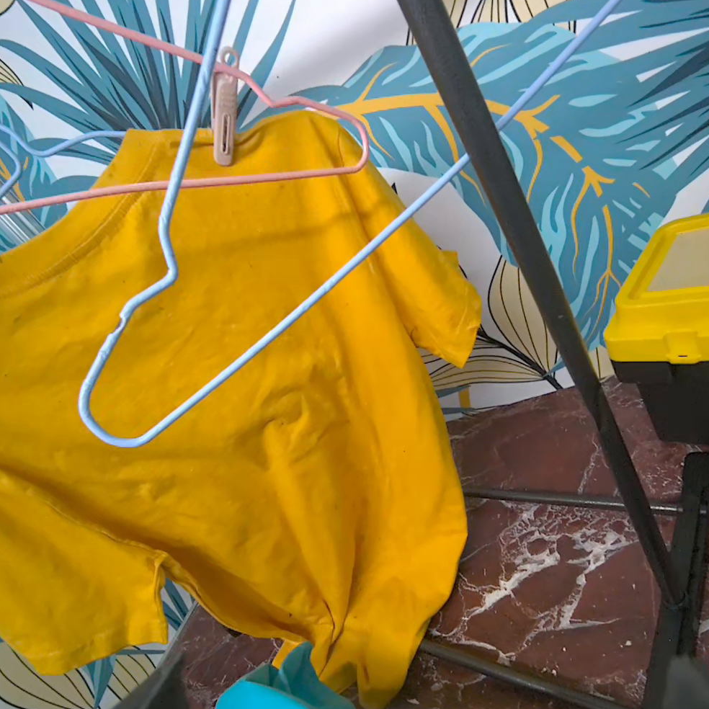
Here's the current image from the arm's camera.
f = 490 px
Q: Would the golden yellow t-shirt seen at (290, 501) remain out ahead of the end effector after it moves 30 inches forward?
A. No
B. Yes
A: A.
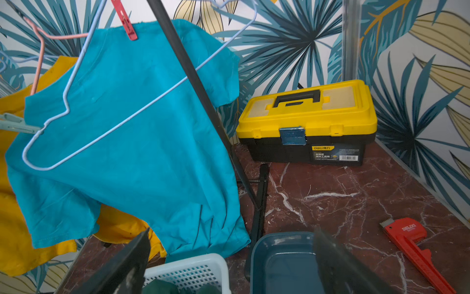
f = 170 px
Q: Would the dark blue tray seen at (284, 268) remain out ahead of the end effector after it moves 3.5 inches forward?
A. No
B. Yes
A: B.
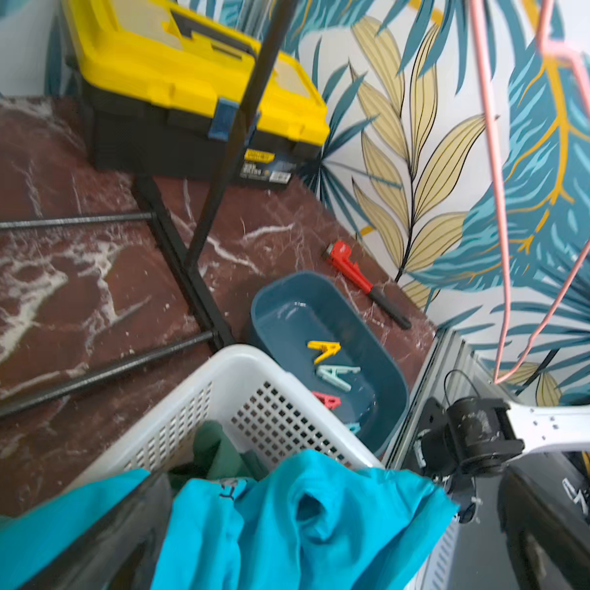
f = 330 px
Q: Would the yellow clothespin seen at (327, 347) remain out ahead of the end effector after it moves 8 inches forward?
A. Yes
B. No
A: A.
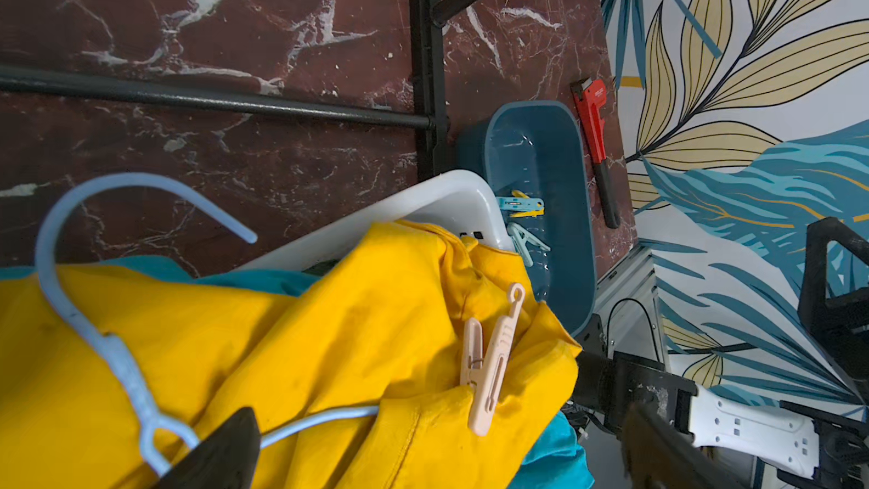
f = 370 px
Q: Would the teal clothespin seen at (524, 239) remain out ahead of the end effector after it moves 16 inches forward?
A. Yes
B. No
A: B.
